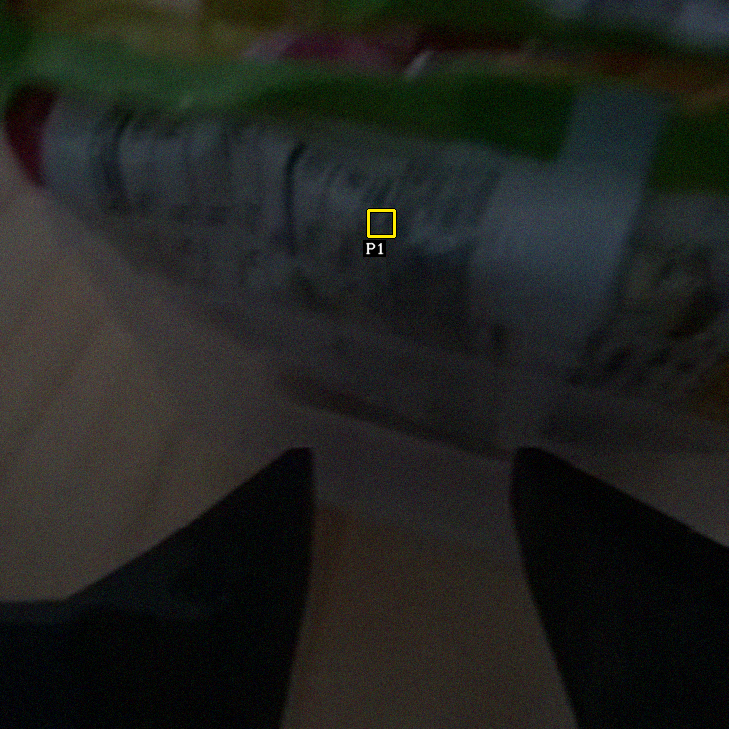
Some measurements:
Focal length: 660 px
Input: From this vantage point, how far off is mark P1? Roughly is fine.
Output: Mark P1 appears at a camera distance of 3 inches.
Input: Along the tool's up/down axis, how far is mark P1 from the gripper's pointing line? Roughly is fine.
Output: In tool coordinates, the vertical delta from the gripper's pointing axis to mark P1 is 2 inches up.
